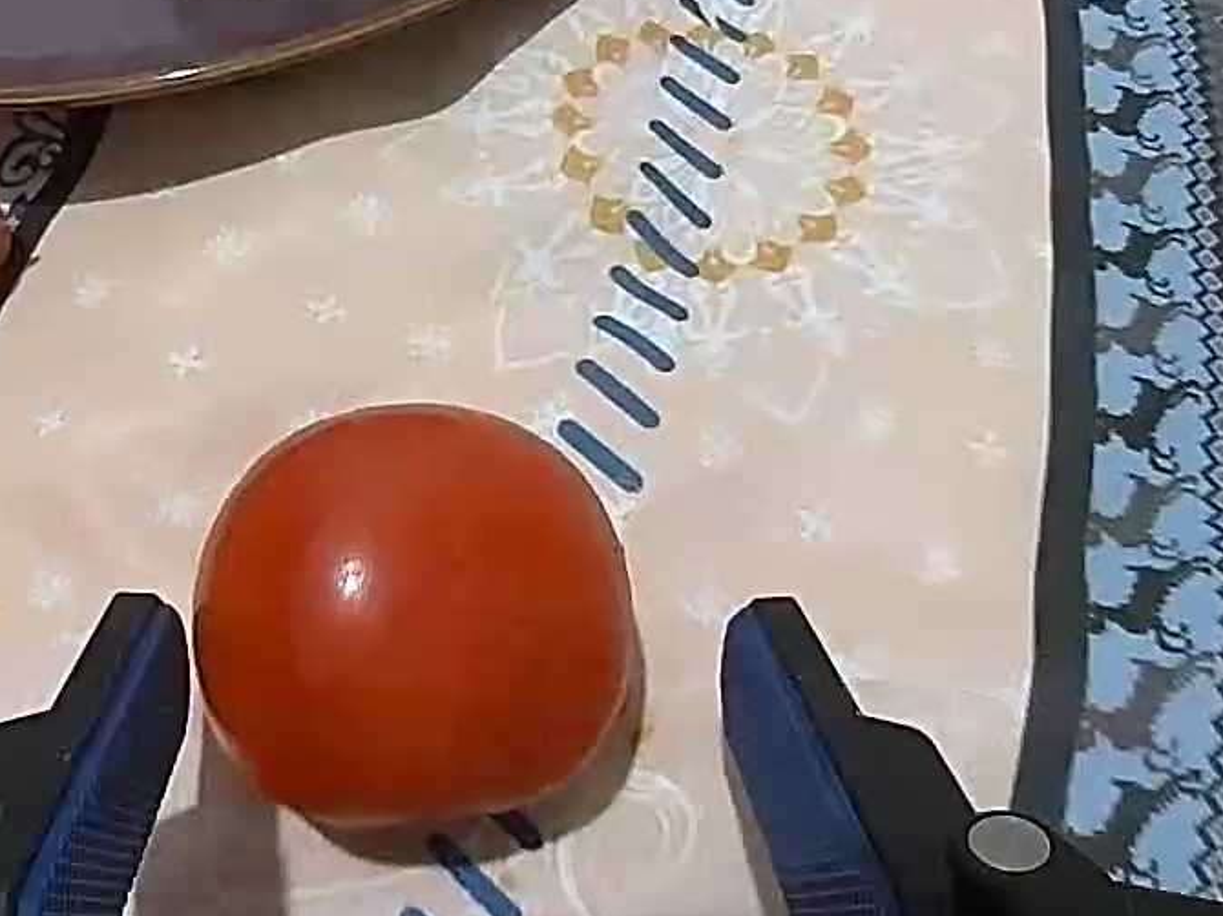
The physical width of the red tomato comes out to 45 mm.
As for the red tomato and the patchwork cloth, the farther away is the patchwork cloth.
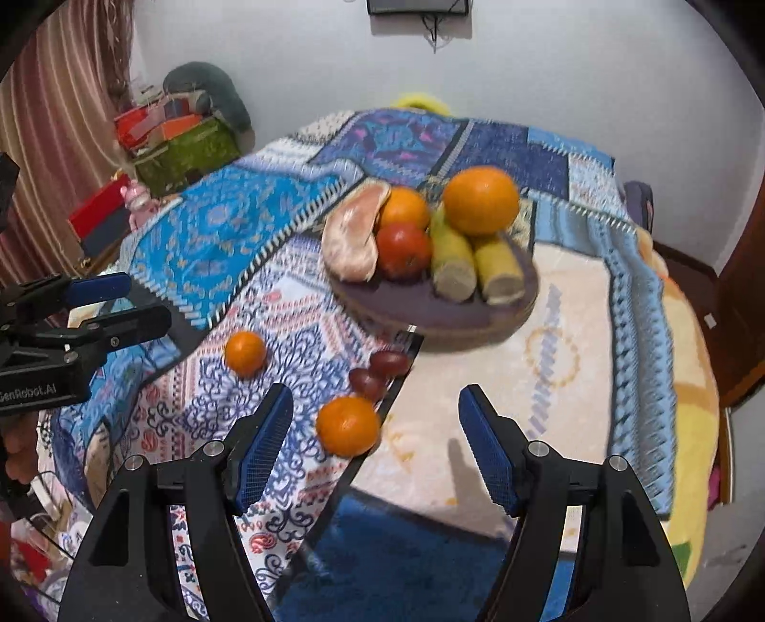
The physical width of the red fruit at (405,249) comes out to 43 mm.
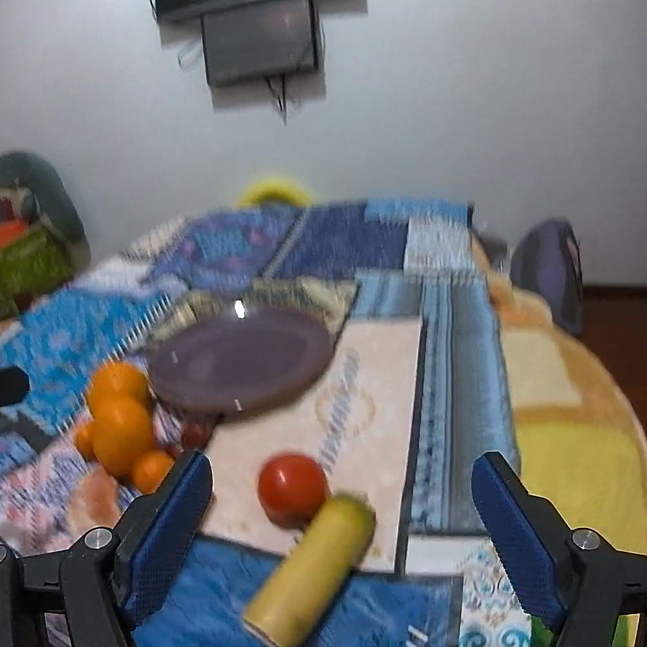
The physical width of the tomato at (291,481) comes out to 46 mm.
